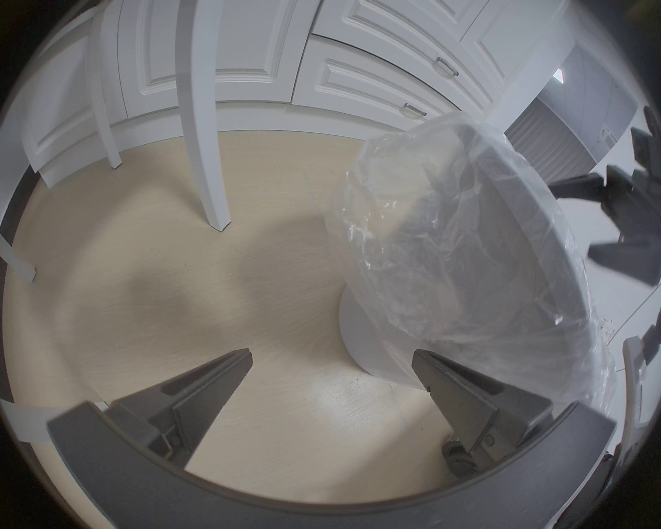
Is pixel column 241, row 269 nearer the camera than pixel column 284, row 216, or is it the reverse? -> pixel column 241, row 269
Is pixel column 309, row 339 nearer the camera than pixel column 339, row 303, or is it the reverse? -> pixel column 309, row 339
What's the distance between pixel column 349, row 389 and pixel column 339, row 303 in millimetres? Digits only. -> 121
